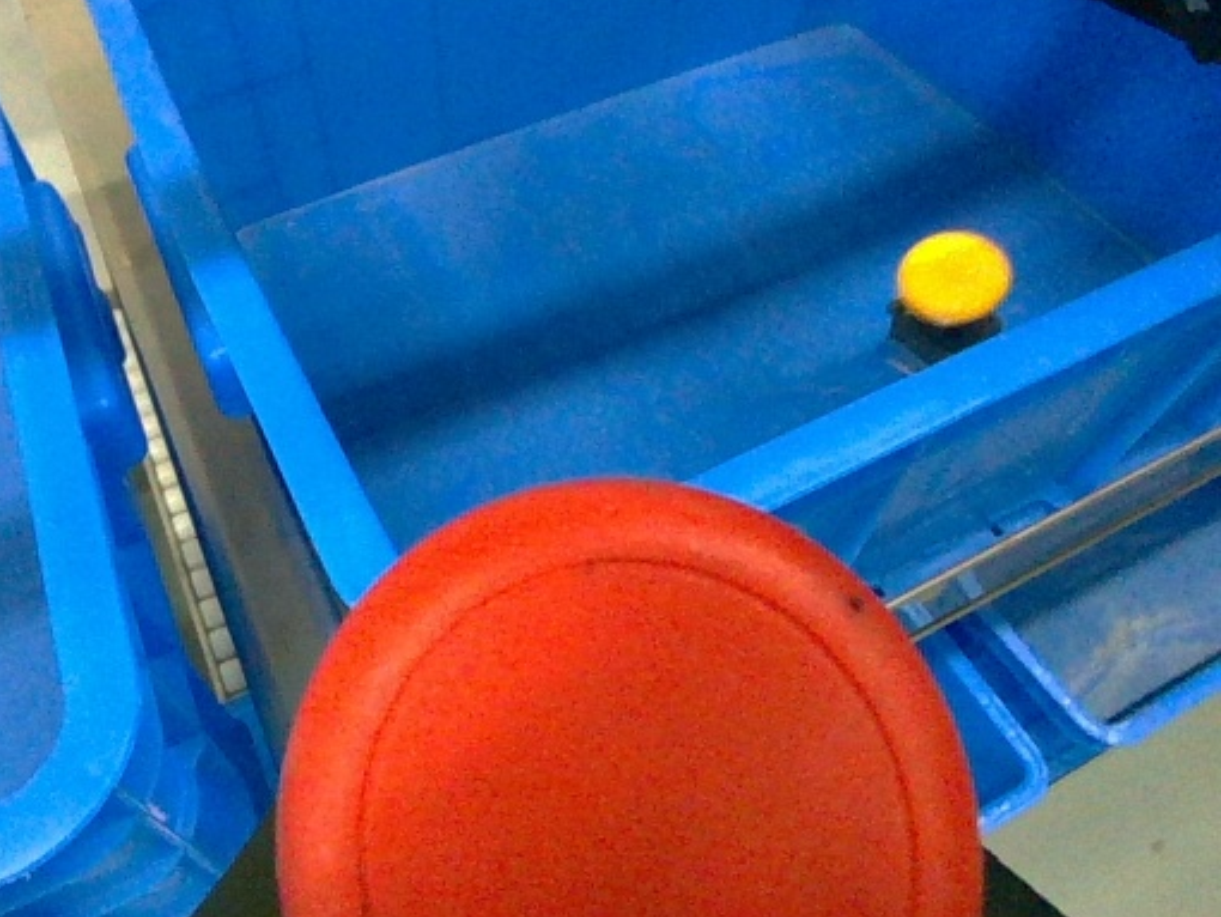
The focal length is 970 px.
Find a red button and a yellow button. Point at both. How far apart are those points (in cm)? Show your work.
Red button: at (626, 733), depth ~ 6.9 cm
Yellow button: at (949, 276), depth ~ 40.9 cm
Gap in the image plane ~ 20.4 cm
Depth gap = 40.9 - 6.9 = 34.0 cm
Distance = sqrt(gap in the image plane**2 + depth gap**2) = sqrt(20.4**2 + 34.0**2) = 39.7 cm
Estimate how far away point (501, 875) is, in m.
0.066
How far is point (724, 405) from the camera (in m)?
0.428
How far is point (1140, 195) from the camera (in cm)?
45.3
